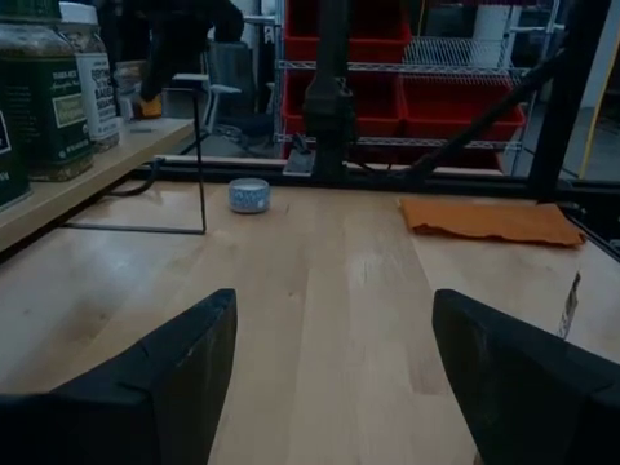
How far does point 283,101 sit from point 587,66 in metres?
1.684

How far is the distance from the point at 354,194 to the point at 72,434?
712 millimetres

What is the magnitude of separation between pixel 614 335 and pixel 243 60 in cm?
348.0

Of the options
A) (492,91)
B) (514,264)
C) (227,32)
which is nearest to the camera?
(227,32)

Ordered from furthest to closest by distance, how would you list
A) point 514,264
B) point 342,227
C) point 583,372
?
point 342,227 > point 514,264 > point 583,372

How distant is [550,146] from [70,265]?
2.489 ft

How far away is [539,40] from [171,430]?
3.327m

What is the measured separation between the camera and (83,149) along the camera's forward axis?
290 mm

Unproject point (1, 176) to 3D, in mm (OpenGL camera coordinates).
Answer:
(-170, 31, -225)

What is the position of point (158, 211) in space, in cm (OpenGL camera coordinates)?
(-23.2, 3.2, -63.2)

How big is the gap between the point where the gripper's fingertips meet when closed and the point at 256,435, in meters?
0.208

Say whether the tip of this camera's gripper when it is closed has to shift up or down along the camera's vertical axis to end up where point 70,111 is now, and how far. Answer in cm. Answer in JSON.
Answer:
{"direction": "up", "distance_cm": 10.1}

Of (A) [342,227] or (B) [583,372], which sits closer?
(B) [583,372]

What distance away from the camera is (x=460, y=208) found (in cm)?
67.5

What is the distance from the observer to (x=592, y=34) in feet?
2.145

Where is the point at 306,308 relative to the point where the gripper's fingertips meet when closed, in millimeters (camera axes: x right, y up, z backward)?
(-11, -55, -305)

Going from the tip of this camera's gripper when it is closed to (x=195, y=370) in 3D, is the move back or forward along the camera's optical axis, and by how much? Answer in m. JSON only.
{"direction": "back", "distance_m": 0.036}

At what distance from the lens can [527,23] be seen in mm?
2720

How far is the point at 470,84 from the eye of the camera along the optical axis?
2220mm

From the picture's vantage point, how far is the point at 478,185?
2.502 ft

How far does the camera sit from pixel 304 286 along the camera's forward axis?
45.2 centimetres

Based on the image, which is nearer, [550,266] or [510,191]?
[550,266]

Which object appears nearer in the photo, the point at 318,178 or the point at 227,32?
the point at 227,32

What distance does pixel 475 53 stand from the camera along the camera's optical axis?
2413 millimetres

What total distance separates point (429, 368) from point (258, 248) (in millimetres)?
263

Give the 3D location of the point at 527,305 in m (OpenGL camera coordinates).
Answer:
(0.227, -0.076, -0.439)

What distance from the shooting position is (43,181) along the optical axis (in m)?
0.270
